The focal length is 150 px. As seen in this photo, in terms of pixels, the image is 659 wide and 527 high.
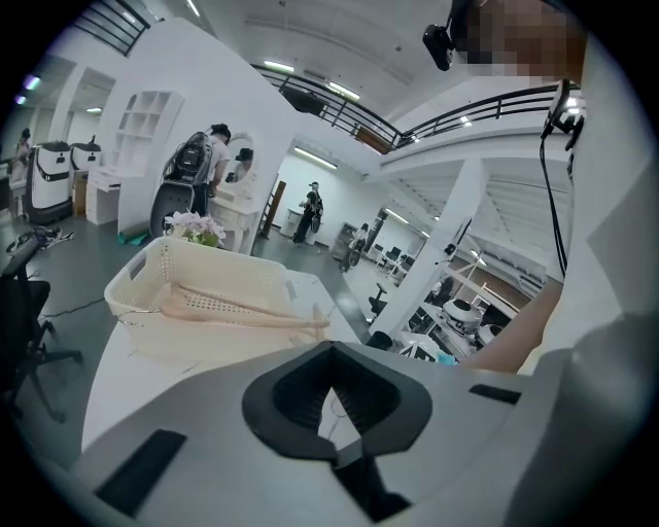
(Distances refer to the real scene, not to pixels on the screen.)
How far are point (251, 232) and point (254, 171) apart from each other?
2.511 ft

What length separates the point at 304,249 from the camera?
149.09 inches

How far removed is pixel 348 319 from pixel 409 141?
3.91 metres

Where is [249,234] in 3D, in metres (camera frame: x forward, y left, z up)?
(1.864, 1.018, 0.411)

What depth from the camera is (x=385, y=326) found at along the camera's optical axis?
68.34 inches

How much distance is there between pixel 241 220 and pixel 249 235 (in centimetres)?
43.0

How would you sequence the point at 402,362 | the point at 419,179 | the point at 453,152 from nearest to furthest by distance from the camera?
the point at 402,362 → the point at 453,152 → the point at 419,179

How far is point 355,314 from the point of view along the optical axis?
7.307 ft

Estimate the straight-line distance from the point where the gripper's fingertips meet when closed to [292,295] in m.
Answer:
0.28

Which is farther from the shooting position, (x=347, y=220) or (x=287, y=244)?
(x=347, y=220)

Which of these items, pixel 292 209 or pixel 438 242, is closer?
pixel 438 242

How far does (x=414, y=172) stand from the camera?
2300 mm

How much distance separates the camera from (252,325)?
0.750 feet

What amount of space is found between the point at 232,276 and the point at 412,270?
170.1 centimetres

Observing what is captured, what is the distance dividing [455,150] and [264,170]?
2.38 m

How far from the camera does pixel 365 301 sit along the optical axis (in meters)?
2.78

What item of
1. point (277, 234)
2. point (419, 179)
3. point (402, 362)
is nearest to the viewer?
point (402, 362)

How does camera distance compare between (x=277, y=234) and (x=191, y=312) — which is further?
(x=277, y=234)

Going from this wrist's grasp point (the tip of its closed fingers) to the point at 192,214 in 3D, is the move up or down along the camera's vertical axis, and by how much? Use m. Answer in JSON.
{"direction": "up", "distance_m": 0.214}

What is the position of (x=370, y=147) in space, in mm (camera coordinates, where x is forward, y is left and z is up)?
(3028, -959, 2740)

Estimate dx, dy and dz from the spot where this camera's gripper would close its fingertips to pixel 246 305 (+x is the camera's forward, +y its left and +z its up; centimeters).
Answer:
(31.0, 24.9, -6.2)

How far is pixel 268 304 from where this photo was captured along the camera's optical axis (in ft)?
1.55

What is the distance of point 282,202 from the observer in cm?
395.5

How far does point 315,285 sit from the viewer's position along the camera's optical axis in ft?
2.49

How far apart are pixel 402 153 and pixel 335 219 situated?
2.51 metres

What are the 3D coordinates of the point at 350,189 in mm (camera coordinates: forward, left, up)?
(4187, -631, 2190)

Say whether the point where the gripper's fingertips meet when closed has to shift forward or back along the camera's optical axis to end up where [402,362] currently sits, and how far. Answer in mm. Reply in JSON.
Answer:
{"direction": "back", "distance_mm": 42}
